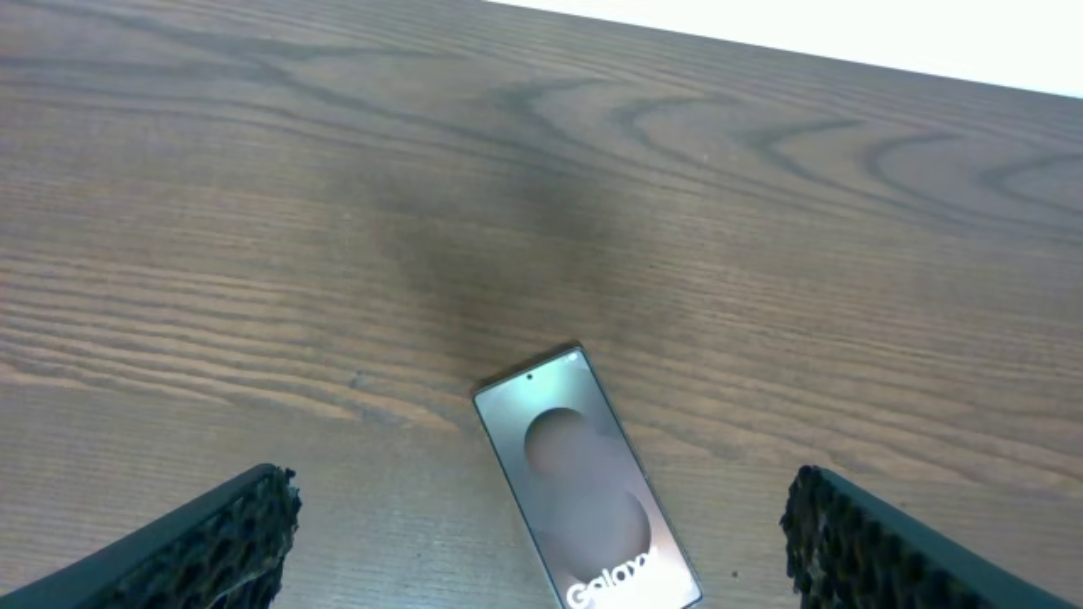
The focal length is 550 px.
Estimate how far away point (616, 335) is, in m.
0.37
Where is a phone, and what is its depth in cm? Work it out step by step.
Position in the image: (615, 559)
Endpoints: (526, 522), (639, 468)
Span in the image = √((639 − 526)² + (522 − 468)²) = 125 px
Real span ≈ 7.4 cm
Distance = focal length × real span / span in the image = 550 × 7.4 / 125 = 32.6 cm
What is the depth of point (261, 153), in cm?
38.9
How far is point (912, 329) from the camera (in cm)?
39.7
